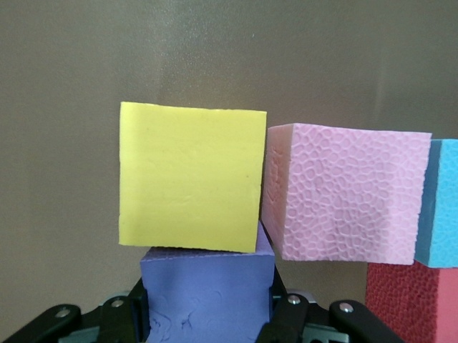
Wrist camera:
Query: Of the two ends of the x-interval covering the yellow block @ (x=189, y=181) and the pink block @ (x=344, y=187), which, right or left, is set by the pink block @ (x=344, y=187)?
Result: right
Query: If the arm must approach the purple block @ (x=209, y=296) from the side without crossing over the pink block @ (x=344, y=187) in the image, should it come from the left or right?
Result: left
